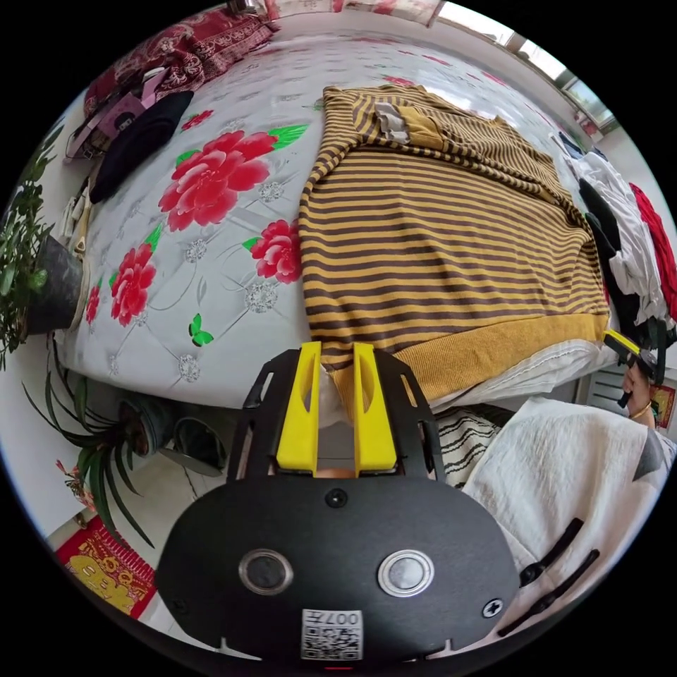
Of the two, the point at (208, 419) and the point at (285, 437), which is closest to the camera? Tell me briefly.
Looks like the point at (285, 437).
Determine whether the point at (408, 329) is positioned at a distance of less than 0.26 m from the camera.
yes
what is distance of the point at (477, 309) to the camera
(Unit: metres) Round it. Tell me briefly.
Roughly 0.16 m from the viewpoint.
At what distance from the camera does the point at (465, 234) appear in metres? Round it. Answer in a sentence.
It's about 0.17 m away.
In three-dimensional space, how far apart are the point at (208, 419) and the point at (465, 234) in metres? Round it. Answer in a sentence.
My estimate is 0.87 m.
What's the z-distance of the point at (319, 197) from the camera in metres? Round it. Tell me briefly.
Estimated at 0.17 m.
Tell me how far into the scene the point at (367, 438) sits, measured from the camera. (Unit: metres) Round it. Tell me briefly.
Somewhere near 0.07 m.
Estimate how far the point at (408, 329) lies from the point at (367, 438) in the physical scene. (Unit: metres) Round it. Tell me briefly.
~0.12 m
